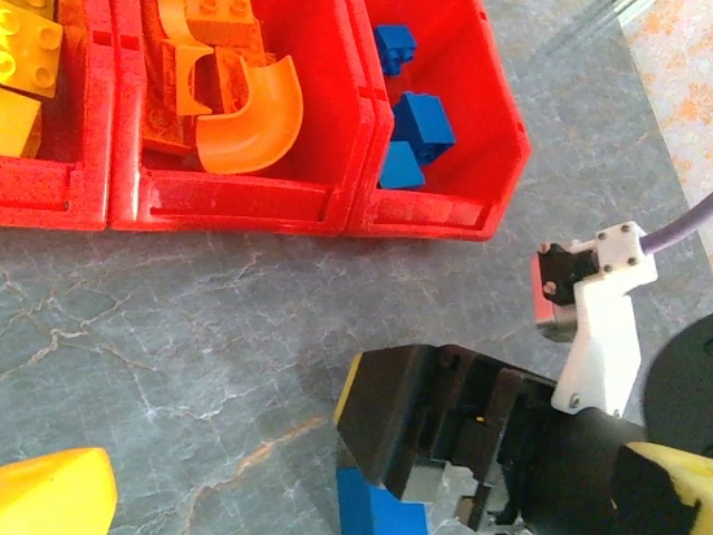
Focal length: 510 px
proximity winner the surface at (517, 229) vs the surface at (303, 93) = surface at (303, 93)
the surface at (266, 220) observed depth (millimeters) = 259
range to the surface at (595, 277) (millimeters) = 202
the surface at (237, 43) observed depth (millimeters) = 298
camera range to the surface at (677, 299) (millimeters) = 521
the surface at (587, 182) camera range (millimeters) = 508
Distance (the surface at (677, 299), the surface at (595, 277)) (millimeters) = 397
